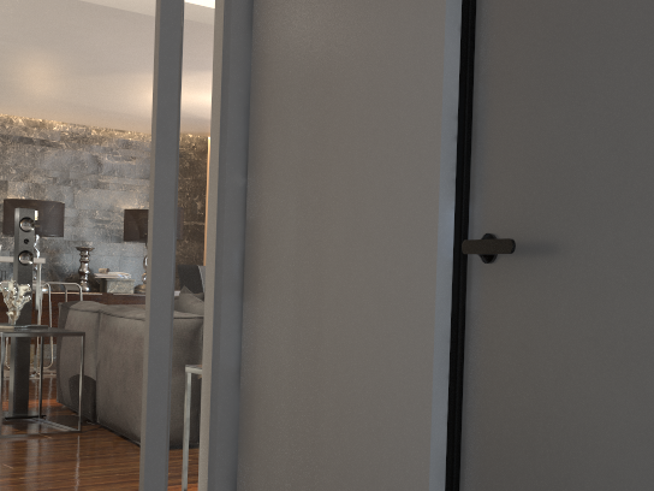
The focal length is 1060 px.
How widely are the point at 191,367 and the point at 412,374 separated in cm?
102

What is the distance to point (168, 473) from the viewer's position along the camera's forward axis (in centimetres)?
299

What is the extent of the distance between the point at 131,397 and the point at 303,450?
10.0ft

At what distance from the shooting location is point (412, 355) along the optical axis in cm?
219

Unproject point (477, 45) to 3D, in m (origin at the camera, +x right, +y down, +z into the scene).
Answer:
(0.30, -0.40, 2.12)

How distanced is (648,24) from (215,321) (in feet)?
5.70

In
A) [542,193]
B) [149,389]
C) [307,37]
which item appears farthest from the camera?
[149,389]

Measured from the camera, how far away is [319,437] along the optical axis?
8.51ft

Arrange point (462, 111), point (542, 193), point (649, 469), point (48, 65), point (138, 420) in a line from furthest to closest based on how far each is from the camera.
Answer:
1. point (48, 65)
2. point (138, 420)
3. point (462, 111)
4. point (542, 193)
5. point (649, 469)

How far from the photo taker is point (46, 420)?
6.44 metres

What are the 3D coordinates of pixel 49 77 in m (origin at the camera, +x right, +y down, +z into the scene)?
(-2.27, -1.38, 9.21)

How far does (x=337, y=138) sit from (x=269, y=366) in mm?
690

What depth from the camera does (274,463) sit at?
2836 millimetres

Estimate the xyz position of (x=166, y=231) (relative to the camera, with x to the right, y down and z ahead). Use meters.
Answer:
(-0.43, -0.04, 2.98)

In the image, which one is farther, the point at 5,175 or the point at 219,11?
the point at 5,175

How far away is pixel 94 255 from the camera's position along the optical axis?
483 inches

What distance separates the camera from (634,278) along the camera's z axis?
166cm

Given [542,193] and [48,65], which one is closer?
[542,193]

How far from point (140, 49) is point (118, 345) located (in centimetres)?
281

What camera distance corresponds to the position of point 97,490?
446 cm

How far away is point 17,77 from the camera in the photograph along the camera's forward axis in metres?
9.31

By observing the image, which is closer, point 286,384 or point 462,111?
point 462,111

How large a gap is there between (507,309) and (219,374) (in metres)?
1.29
